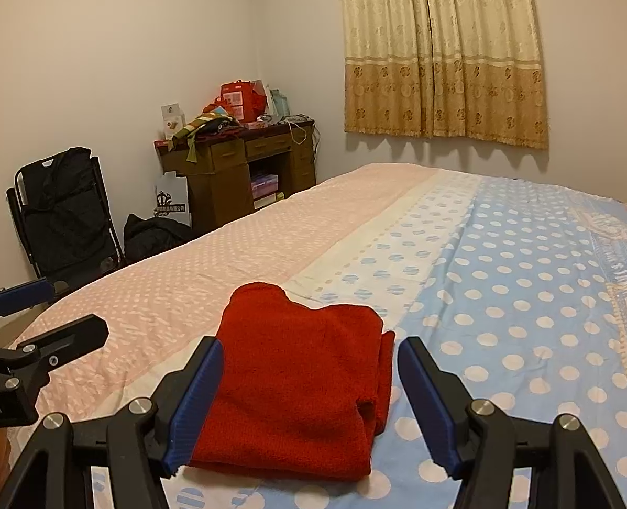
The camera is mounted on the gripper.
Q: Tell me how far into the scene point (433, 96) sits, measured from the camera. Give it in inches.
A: The depth is 75.7 inches.
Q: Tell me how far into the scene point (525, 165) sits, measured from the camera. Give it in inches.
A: The depth is 71.6 inches.
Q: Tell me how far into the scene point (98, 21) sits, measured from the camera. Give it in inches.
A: The depth is 51.5 inches.
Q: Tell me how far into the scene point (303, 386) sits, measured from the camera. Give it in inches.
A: The depth is 11.0 inches.
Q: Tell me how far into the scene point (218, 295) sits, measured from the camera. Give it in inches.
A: The depth is 21.1 inches.
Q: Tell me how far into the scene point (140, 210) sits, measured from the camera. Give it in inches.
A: The depth is 77.9 inches.
